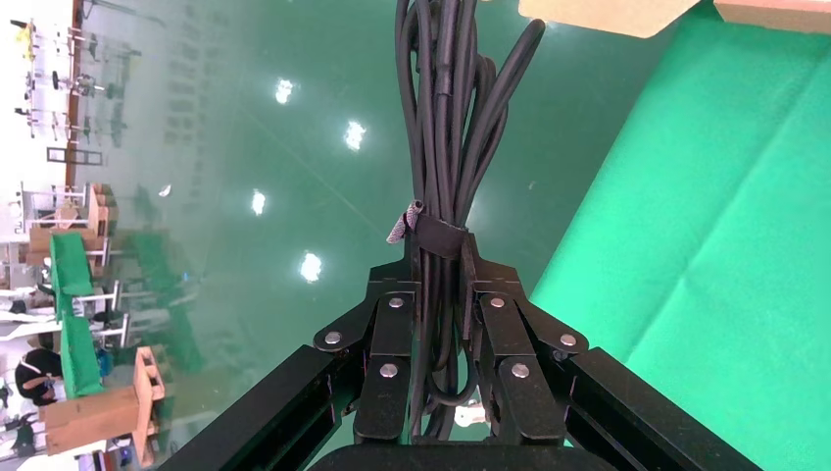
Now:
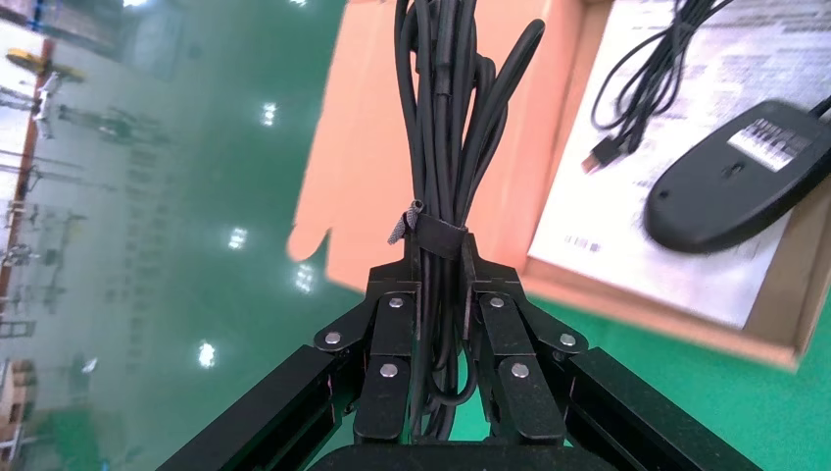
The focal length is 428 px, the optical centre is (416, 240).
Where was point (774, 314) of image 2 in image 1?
out of view
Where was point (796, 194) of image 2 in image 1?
out of view
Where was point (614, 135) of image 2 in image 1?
out of view
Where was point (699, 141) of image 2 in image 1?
out of view
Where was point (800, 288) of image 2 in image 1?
out of view
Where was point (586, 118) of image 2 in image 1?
out of view
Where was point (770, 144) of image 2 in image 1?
out of view
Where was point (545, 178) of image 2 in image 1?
out of view
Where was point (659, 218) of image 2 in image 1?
out of view
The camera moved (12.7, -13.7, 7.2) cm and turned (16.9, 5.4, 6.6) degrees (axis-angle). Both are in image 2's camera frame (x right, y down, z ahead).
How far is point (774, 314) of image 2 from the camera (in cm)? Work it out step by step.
In image 1: out of view, so can't triangulate
Depth ≈ 23.8 cm
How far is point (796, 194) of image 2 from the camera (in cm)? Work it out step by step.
In image 1: out of view, so can't triangulate
Depth ≈ 22.2 cm
